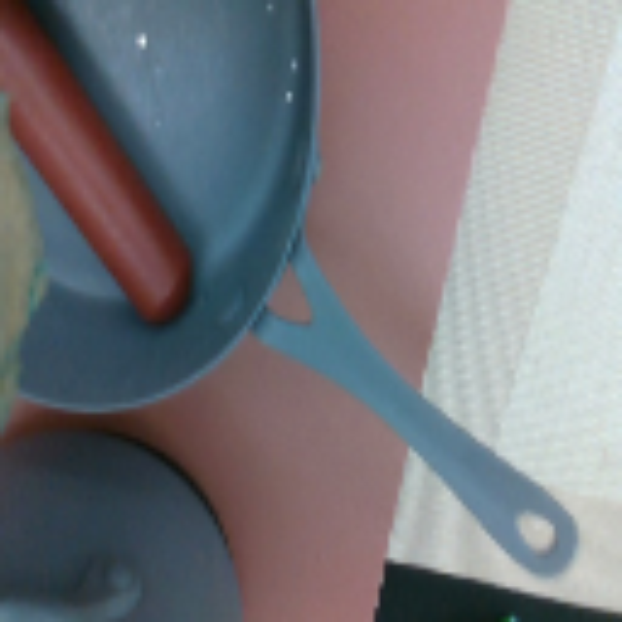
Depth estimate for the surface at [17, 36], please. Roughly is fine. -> 215 mm
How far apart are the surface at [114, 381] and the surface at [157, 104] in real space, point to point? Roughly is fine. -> 83 mm
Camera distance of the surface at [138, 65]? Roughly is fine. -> 231 mm
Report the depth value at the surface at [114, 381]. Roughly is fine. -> 226 mm
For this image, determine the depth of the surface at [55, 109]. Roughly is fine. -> 220 mm
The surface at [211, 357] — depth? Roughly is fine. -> 215 mm
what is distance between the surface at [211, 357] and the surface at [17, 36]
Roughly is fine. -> 111 mm
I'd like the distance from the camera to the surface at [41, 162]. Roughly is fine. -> 224 mm
